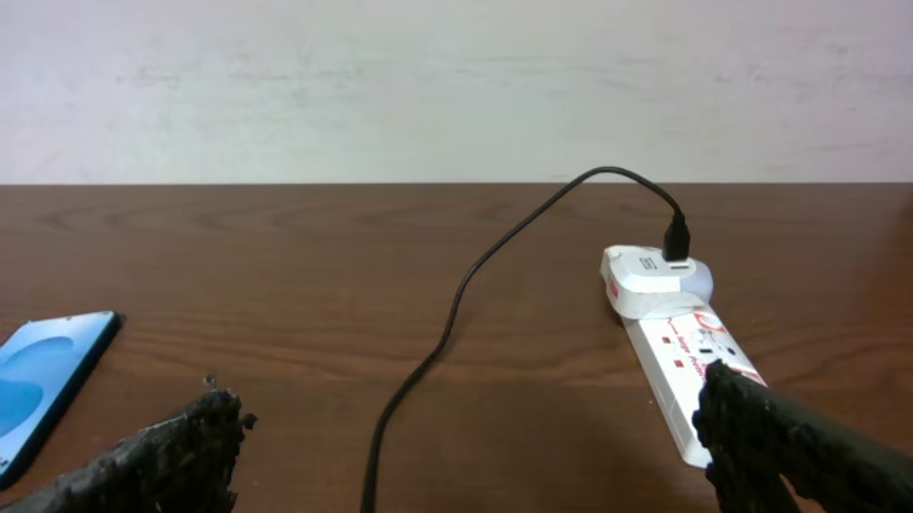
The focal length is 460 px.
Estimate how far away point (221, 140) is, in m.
0.60
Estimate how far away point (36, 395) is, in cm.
30.5
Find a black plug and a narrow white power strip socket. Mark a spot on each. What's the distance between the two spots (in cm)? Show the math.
Black plug: at (676, 241), depth ~ 33.0 cm
Narrow white power strip socket: at (679, 341), depth ~ 31.3 cm
Difference in the image plane ~ 6.9 cm
Depth difference = 33.0 - 31.3 = 1.7 cm
Total distance = sqrt(difference in the image plane**2 + depth difference**2) = sqrt(6.9**2 + 1.7**2) = 7.1 cm
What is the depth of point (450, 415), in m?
0.30
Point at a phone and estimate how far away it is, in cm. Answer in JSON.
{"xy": [52, 351], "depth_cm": 34.1}
